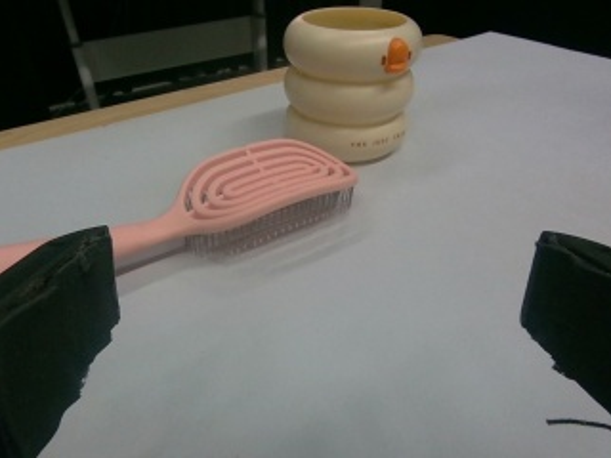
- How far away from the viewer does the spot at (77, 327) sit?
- Its depth is about 2.8 inches.
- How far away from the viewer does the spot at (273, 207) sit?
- Its depth is about 9.1 inches.
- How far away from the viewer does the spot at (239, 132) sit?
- Its depth is about 14.9 inches.
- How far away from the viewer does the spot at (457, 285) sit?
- Its depth is about 9.2 inches.
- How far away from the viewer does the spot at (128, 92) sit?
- Its depth is about 64.0 inches.
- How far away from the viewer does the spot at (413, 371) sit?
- Its depth is about 7.5 inches.
